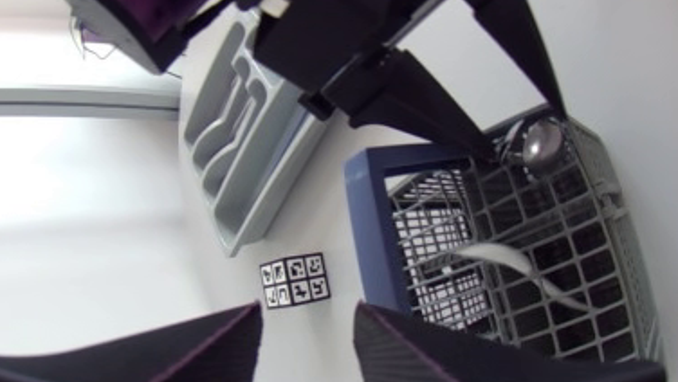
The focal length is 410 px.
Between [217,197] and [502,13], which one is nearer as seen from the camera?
[502,13]

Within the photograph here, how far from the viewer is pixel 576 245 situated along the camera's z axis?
184 millimetres

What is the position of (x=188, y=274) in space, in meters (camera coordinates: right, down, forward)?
(-0.332, 0.185, 0.847)

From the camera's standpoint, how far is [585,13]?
0.881 ft

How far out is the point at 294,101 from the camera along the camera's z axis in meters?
0.529

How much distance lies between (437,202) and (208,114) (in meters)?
0.573

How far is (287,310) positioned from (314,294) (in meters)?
0.111

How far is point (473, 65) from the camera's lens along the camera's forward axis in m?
0.354

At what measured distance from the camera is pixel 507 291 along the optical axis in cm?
20.9

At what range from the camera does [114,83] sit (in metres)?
1.184

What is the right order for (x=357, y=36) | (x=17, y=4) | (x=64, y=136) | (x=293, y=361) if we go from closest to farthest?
(x=357, y=36) → (x=293, y=361) → (x=64, y=136) → (x=17, y=4)

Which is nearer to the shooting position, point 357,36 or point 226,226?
point 357,36

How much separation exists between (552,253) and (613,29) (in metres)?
0.199

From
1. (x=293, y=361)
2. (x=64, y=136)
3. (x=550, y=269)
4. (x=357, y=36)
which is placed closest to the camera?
(x=357, y=36)

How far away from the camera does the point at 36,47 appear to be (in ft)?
4.325

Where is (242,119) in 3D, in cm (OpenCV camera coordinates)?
(-15.7, -11.8, 65.0)

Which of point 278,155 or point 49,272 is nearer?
point 278,155

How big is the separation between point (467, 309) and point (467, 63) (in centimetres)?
23.3

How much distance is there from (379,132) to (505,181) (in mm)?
238

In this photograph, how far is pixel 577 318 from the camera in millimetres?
176

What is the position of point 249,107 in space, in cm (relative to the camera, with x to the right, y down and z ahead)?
(-14.1, -13.5, 63.3)

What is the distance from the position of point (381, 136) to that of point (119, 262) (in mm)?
651

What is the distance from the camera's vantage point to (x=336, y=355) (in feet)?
1.641
